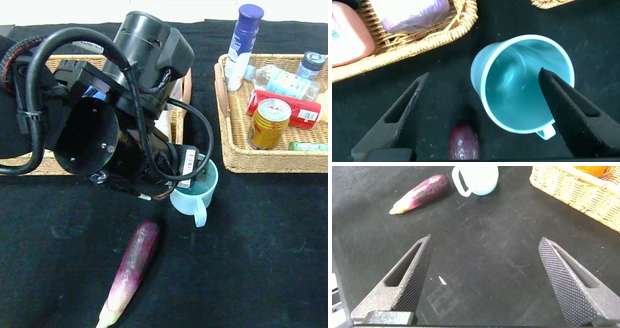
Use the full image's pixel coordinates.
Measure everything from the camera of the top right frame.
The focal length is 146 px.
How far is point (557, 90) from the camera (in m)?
0.094
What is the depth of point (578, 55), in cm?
22.7
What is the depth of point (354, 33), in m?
0.133
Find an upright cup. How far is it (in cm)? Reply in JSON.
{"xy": [523, 83], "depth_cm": 17.5}
